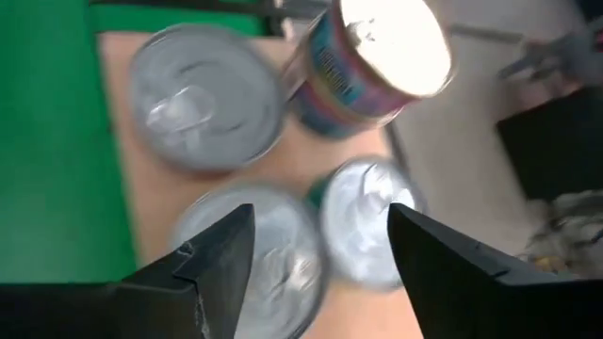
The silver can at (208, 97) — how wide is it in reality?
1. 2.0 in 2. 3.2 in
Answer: 2
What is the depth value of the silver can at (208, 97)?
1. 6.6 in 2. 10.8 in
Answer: 1
